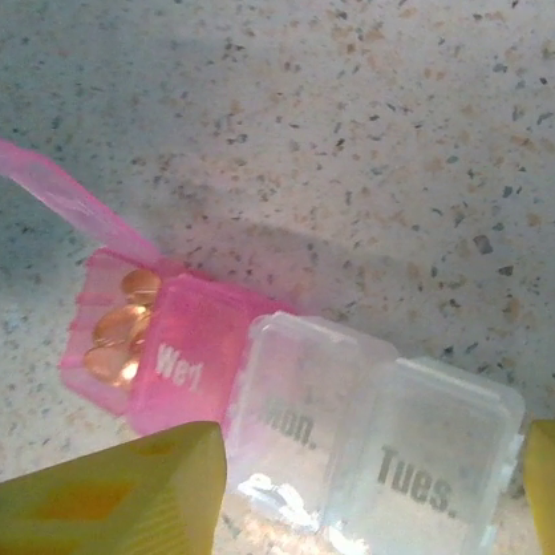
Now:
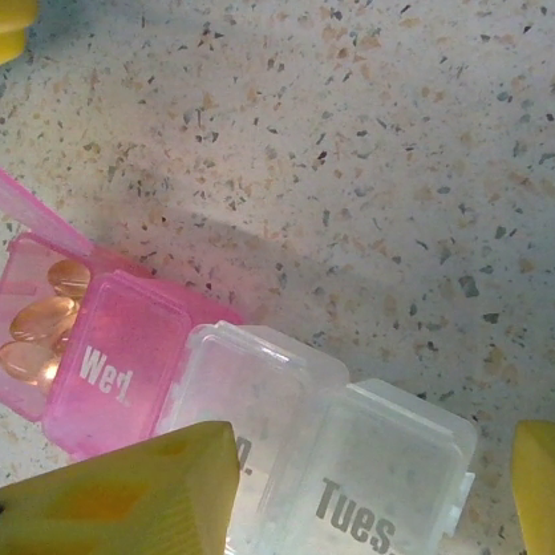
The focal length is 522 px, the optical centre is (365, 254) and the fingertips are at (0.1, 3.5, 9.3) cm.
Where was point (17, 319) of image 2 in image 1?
[98, 327]
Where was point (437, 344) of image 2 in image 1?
[459, 301]
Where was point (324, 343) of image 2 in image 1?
[356, 311]
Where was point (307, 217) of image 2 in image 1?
[331, 199]
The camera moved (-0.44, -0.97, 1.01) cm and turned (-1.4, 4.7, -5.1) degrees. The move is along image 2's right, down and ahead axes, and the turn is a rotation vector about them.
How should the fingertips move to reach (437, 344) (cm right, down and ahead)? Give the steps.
In image 1: (459, 301)
Lens distortion: small
Without the rotation = (459, 301) rotated by (1.4, -4.7, 5.1) degrees = (411, 294)
Disparity in y = 294 - 344 = -50 px
Pixels from centre = 294 - 254 = 40 px
Depth = (focal length * move down - pixels from centre * move ahead) / disparity = (522 * (-0.97) - 40 * 1.01) / (-50) = (-506.34 - 40.4) / (-50) = -546.74 / (-50) = 10.9 cm
Right of the camera = (x - centre x) * depth / focal length = (437 - 365) * 10.9 / 522 = 1.5 cm
Down from the camera = (y - centre y) * depth / focal length = (344 - 254) * 10.9 / 522 = 1.9 cm
From the fingertips = (right, down, depth) - fingertips = (1.5, 1.9, 10.9) - (0.1, 3.5, 9.3) = (1.4, -1.6, 1.6) cm
Would closing now pinch that exact spot? no
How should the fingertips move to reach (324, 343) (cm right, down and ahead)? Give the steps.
In image 1: (356, 311)
Lens distortion: small
Without the rotation = (356, 311) rotated by (1.4, -4.7, 5.1) degrees = (309, 295)
Disparity in y = 295 - 343 = -48 px
Pixels from centre = 295 - 254 = 41 px
Depth = (focal length * move down - pixels from centre * move ahead) / disparity = (522 * (-0.97) - 41 * 1.01) / (-48) = (-506.34 - 41.41) / (-48) = -547.75 / (-48) = 11.4 cm
Right of the camera = (x - centre x) * depth / focal length = (324 - 365) * 11.4 / 522 = -0.9 cm
Down from the camera = (y - centre y) * depth / focal length = (343 - 254) * 11.4 / 522 = 1.9 cm
From the fingertips = (right, down, depth) - fingertips = (-0.9, 1.9, 11.4) - (0.1, 3.5, 9.3) = (-1.0, -1.6, 2.1) cm
Would closing now pinch that exact spot? no
